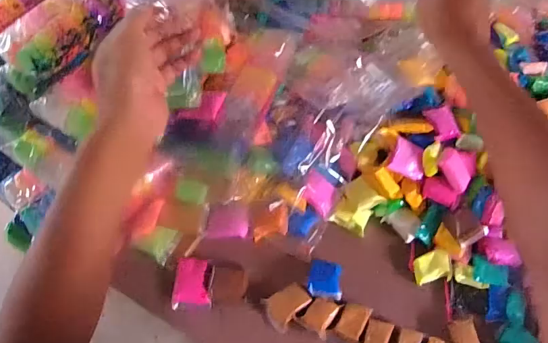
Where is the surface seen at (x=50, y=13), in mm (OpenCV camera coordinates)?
(-316, -222, 494)

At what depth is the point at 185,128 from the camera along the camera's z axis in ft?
1.897

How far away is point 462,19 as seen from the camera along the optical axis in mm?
370

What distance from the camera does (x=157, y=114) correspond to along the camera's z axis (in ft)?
1.193

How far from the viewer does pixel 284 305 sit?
54.4cm

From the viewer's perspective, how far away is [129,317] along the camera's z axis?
1127mm

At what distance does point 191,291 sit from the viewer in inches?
21.78

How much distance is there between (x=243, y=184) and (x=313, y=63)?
25.9 cm

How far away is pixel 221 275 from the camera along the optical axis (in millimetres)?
570

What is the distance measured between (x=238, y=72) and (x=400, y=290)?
41.0 centimetres

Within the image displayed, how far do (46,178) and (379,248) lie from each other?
0.503 meters

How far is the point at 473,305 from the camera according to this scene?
0.546 metres

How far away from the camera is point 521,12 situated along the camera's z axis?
2.585 feet

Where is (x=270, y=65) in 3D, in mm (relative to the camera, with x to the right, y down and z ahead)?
(-6, -166, 638)

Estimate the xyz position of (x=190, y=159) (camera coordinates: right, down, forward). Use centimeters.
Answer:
(-11.8, -1.7, 58.5)
